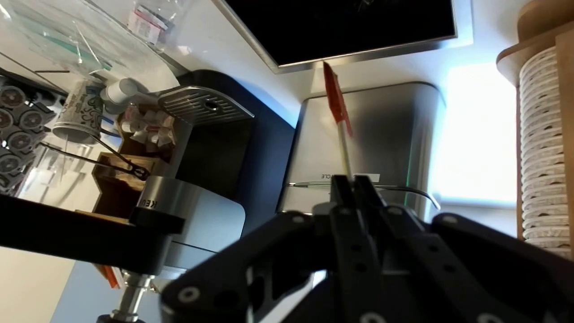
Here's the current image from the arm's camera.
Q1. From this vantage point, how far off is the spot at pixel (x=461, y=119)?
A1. 536 millimeters

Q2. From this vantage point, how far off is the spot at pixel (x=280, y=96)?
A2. 598 millimeters

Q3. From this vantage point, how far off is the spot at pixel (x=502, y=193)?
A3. 781 millimeters

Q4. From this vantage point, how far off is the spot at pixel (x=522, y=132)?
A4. 340 millimeters

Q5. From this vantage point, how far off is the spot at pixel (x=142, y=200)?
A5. 504 millimeters

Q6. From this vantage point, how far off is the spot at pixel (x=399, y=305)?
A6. 83 millimeters

